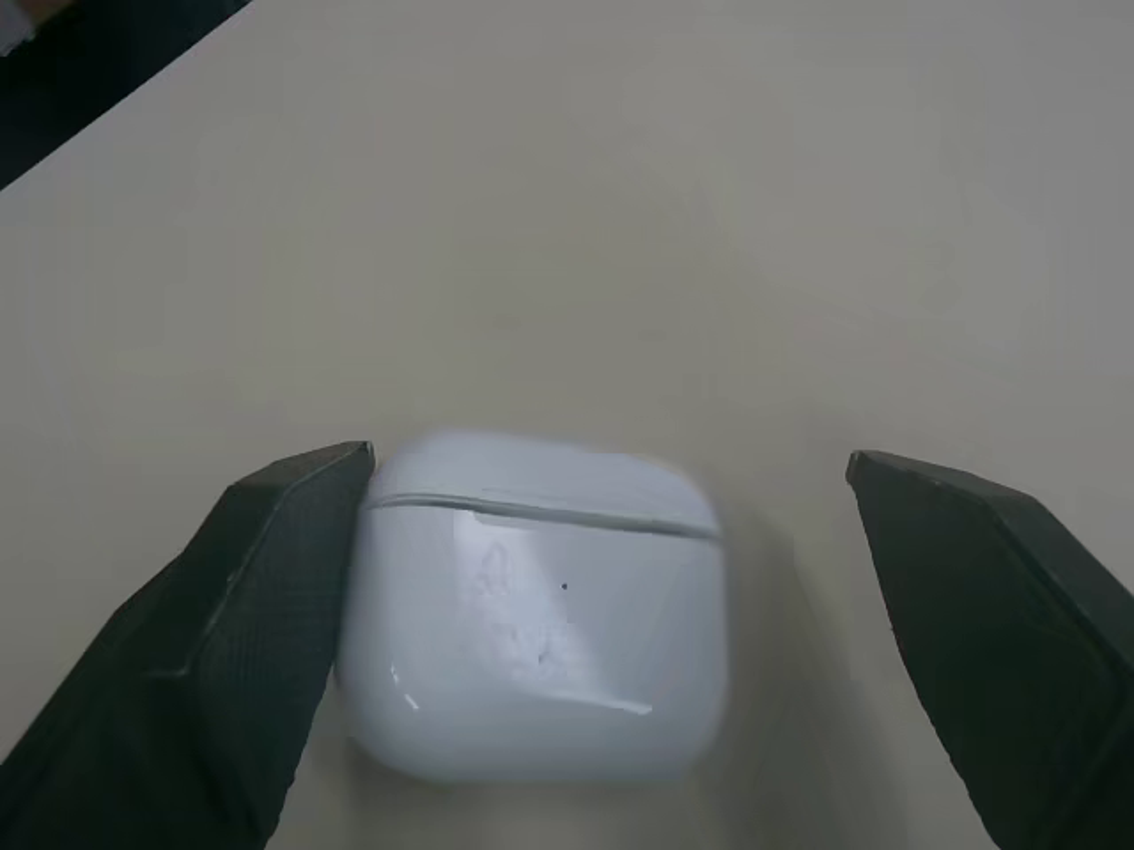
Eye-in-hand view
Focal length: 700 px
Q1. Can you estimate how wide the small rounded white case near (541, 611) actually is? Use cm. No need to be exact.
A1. 5

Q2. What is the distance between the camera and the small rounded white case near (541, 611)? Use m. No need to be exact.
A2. 0.08

